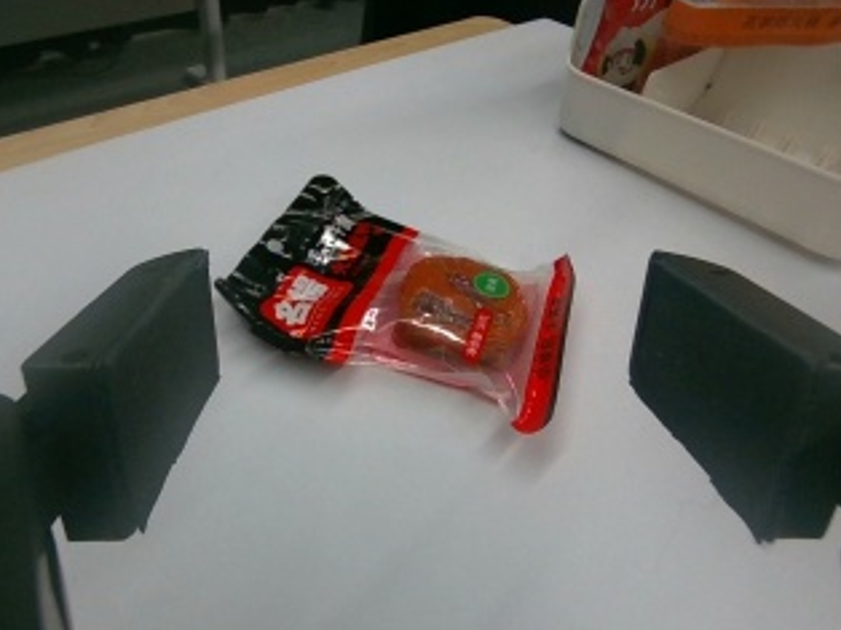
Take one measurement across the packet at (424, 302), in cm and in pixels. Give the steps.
Physical size ≈ 14.9 cm
Edges: (256, 244), (559, 349)
Size in pixels = √((559 − 256)² + (349 − 244)²) = 321 px
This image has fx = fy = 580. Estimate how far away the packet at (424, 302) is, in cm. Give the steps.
Depth = focal length × physical size / size in pixels = 580 × 14.9 / 321 = 26.9 cm
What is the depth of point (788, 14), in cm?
34.0
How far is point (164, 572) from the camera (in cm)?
18.3
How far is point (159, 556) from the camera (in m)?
0.19
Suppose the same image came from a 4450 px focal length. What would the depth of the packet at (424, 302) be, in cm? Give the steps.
Depth = focal length × physical size / size in pixels = 4450 × 14.9 / 321 = 206.6 cm
